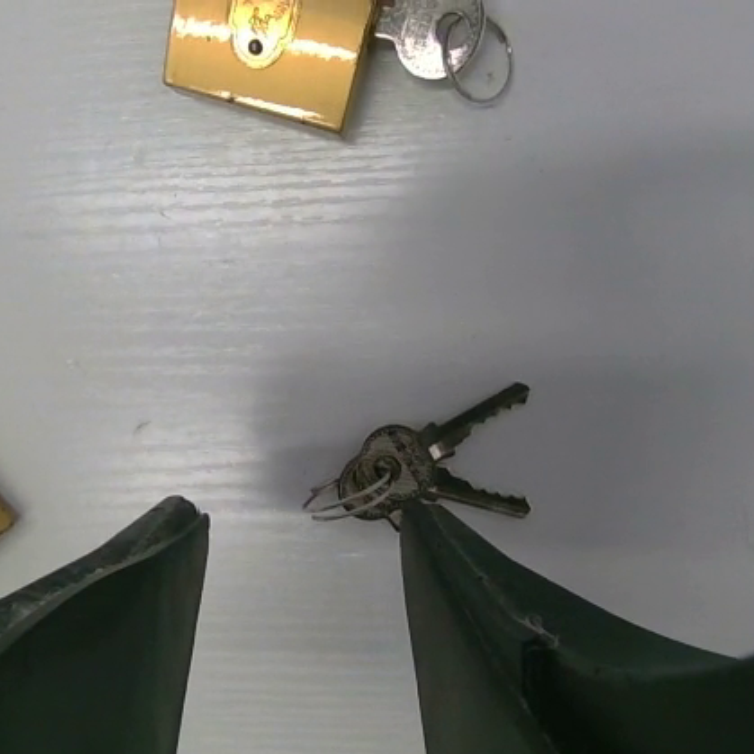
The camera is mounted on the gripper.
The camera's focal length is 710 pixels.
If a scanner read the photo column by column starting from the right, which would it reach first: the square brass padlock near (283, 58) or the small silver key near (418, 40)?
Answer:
the small silver key
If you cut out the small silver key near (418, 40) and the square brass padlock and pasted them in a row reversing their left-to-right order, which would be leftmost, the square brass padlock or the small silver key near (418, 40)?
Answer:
the small silver key
